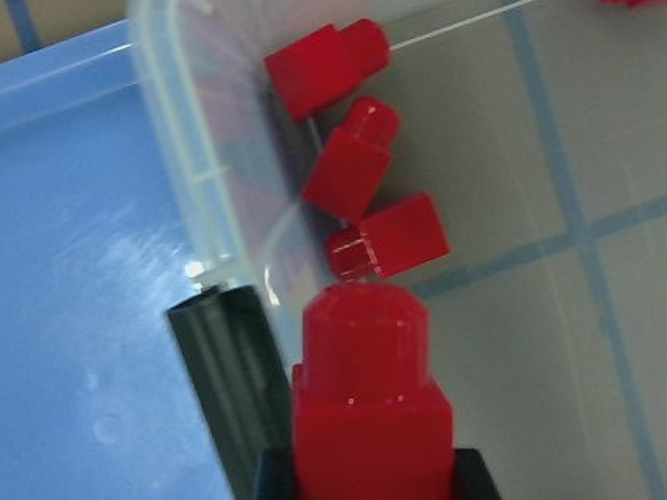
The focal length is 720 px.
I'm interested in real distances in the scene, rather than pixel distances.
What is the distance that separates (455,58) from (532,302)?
0.443 feet

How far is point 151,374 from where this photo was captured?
387 mm

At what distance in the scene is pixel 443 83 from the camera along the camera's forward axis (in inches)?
14.61

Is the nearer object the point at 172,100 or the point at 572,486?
the point at 172,100

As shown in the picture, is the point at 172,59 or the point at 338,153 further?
the point at 338,153

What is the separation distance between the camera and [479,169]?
0.378 m

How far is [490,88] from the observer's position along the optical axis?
14.67 inches

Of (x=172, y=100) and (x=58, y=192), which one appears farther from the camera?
(x=58, y=192)

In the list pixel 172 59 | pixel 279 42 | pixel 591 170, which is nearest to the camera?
pixel 172 59

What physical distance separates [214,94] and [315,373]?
0.122 metres

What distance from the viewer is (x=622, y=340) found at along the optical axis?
0.394 meters

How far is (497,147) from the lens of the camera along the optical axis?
37.7cm

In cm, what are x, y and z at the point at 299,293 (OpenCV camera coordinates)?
(-1.2, 1.6, 26.6)

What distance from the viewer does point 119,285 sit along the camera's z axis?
380mm

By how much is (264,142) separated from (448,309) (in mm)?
141

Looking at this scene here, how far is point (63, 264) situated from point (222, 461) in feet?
0.676

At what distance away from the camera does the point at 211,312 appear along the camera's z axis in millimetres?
203

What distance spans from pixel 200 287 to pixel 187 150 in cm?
4.1

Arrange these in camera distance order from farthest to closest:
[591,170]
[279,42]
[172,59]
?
[591,170] > [279,42] > [172,59]

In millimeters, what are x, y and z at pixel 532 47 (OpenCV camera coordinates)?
(102, -104, 371)

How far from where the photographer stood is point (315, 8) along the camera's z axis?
30.2 cm

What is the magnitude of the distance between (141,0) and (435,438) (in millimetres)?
146

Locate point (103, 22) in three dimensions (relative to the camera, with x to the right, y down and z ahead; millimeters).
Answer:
(-117, -116, 363)
